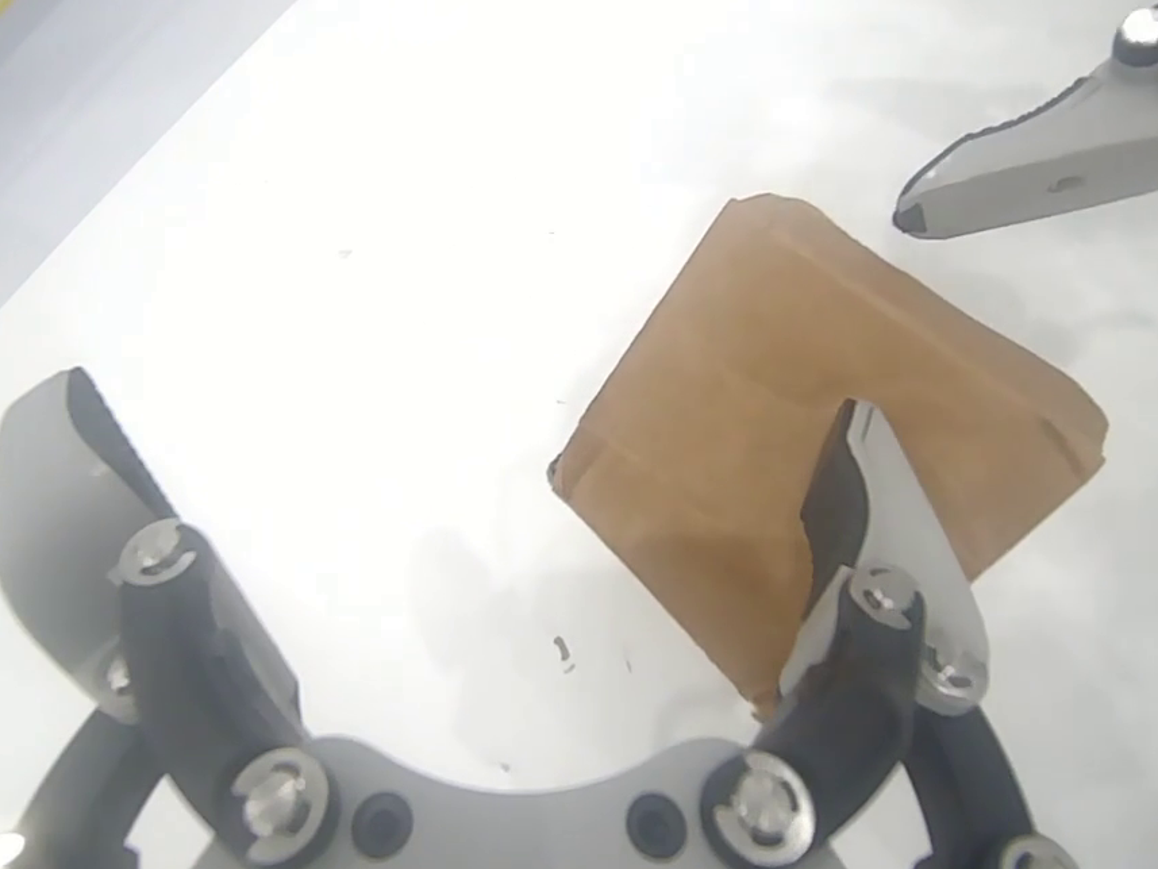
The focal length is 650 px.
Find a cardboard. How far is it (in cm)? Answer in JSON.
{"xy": [689, 465], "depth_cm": 13.2}
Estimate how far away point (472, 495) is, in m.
0.253
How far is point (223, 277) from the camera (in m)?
0.339
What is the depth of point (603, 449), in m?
0.140
